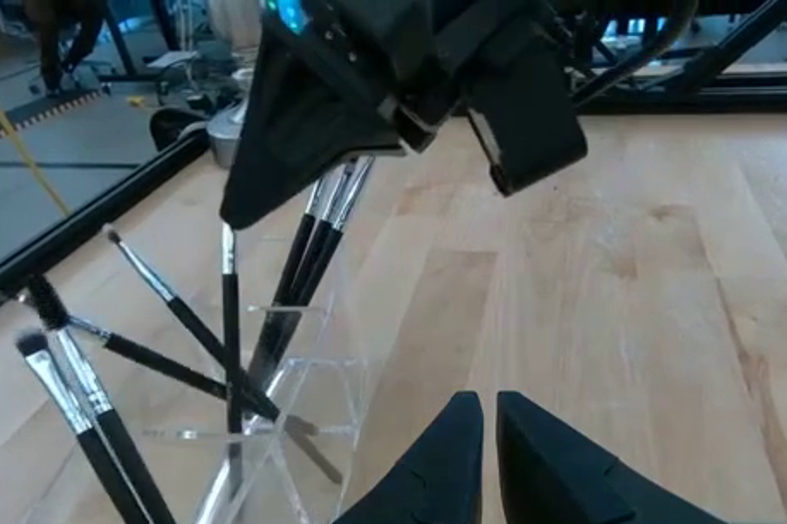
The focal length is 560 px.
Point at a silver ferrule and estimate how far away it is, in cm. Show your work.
Location: (40, 360)
Edges: (36, 353), (81, 432)
Span in pixels = √((81 - 36)² + (432 - 353)²) = 91 px
Real span ≈ 3.0 cm
Distance = focal length × real span / span in pixels = 560 × 3.0 / 91 = 18.5 cm
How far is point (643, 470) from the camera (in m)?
0.26
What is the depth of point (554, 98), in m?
0.21
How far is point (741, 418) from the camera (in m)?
0.28
